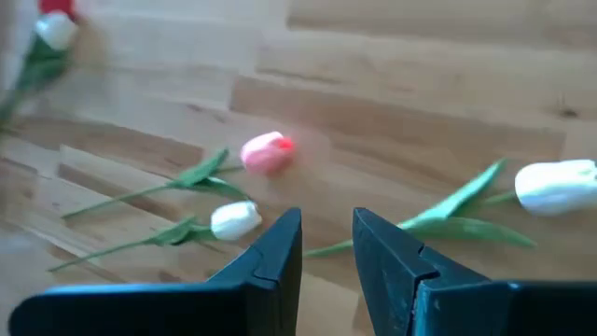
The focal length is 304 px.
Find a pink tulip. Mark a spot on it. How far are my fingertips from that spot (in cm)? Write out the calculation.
Where the fingertips would meet: pixel (333, 219), depth ~ 10.9 cm
Pink tulip: pixel (268, 152), depth ~ 26.8 cm
Forward = object depth - fingertip depth = 26.8 - 10.9 = 15.9 cm
Right of the fingertips ~ -4.3 cm
Down from the fingertips ~ -3.2 cm
Distance = sqrt(forward**2 + right**2 + down**2) = sqrt(15.9**2 + (-4.3)**2 + (-3.2)**2) = 16.8 cm
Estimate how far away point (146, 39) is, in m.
0.36
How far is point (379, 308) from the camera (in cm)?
8.1
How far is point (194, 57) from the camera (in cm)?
33.3
